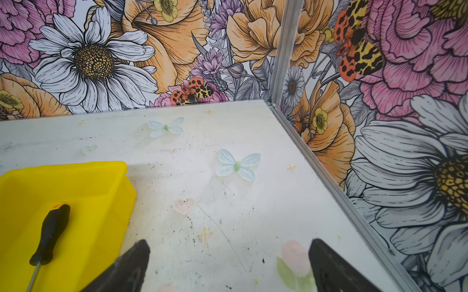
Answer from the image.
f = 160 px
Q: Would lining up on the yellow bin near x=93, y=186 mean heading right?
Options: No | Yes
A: No
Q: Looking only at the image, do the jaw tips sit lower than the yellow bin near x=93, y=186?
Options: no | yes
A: yes
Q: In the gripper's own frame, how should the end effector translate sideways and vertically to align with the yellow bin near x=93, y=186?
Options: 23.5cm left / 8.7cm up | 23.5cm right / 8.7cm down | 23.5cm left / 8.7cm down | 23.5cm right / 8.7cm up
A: 23.5cm left / 8.7cm down
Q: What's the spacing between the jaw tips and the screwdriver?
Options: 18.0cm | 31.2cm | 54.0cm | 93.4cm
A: 31.2cm
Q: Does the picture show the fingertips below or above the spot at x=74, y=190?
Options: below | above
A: below
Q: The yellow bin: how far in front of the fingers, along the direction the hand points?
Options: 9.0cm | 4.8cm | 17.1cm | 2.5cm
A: 17.1cm
